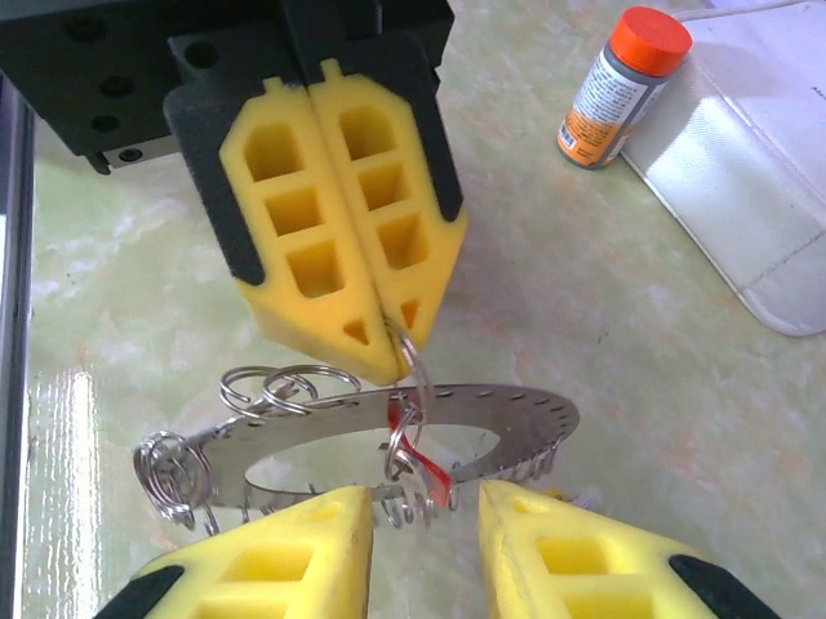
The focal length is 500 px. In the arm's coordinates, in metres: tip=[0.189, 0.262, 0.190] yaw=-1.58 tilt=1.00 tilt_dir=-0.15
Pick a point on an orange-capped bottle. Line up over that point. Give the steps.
Orange-capped bottle: pixel (647, 48)
Where the gripper would land: (351, 578)
Offset right in the picture: about 0.170 m
Offset up in the picture: about 0.299 m
Picture right, in the arm's axes = (cos(yaw), sin(yaw)) = (cos(-1.58), sin(-1.58)) = (-0.009, -1.000)
Picture up, in the arm's axes = (-sin(yaw), cos(yaw)) = (1.000, -0.009)
Move = offset right * picture right + offset up * picture up = 0.170 * (-0.009, -1.000) + 0.299 * (1.000, -0.009) = (0.297, -0.173) m
New position = tip + move = (0.189, 0.262) + (0.297, -0.173) = (0.486, 0.089) m
Distance to move = sqrt(0.297^2 + (-0.173)^2) = 0.344 m
Already lined up (within 0.02 m)? 0.344 >= 0.02, so no
